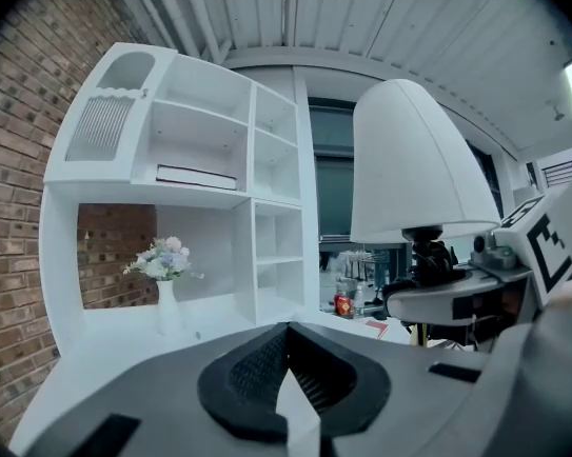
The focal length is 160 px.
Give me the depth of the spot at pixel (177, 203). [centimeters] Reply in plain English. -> It's about 57.9 cm away.
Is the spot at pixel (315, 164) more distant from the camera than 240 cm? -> no
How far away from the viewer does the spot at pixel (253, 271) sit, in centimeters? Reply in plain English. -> The camera is 56.3 cm from the spot at pixel (253, 271).
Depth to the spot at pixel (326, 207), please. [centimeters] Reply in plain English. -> Estimated at 134.4 cm.
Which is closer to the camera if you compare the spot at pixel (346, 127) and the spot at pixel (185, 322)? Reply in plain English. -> Closer: the spot at pixel (185, 322)
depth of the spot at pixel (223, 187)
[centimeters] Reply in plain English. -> I'd say 52.3 cm.
